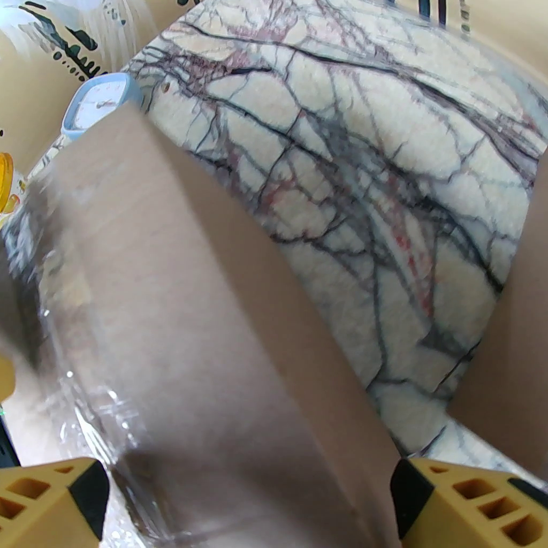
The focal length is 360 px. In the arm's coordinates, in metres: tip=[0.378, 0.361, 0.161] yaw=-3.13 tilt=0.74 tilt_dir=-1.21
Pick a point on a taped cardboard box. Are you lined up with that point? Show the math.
Taped cardboard box: pixel (545, 389)
Where the gripper would land if it went straight down: (260, 455)
Offset right in the image: about 0.098 m
Offset up in the image: about 0.008 m
Image right, in the arm's axes = (cos(yaw), sin(yaw)) = (cos(-3.13), sin(-3.13)) = (-1.000, -0.012)
Image up, in the arm's axes = (-sin(yaw), cos(yaw)) = (0.012, -1.000)
Move = offset right * image right + offset up * image up = 0.098 * (-1.000, -0.012) + 0.008 * (0.012, -1.000) = (-0.098, -0.009) m
New position = tip + move = (0.378, 0.361) + (-0.098, -0.009) = (0.280, 0.352) m
Distance to move = sqrt((-0.098)^2 + (-0.009)^2) = 0.098 m
Lined up (within 0.02 m)? 0.098 >= 0.02, so no
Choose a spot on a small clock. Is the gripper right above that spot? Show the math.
Small clock: pixel (100, 96)
Where the gripper would land if it went straight down: (260, 455)
Offset right in the image: about -0.239 m
Offset up in the image: about 0.323 m
Image right, in the arm's axes = (cos(yaw), sin(yaw)) = (cos(-3.13), sin(-3.13)) = (-1.000, -0.012)
Image up, in the arm's axes = (-sin(yaw), cos(yaw)) = (0.012, -1.000)
Move = offset right * image right + offset up * image up = -0.239 * (-1.000, -0.012) + 0.323 * (0.012, -1.000) = (0.243, -0.320) m
New position = tip + move = (0.378, 0.361) + (0.243, -0.320) = (0.621, 0.041) m
Distance to move = sqrt(0.243^2 + (-0.320)^2) = 0.402 m
Lined up (within 0.02 m)? 0.402 >= 0.02, so no
